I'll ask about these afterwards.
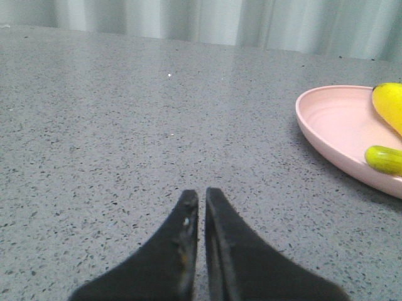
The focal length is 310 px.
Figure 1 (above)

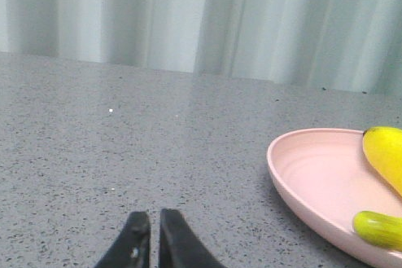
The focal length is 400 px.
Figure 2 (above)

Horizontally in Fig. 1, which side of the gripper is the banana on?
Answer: right
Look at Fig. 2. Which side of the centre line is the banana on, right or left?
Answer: right
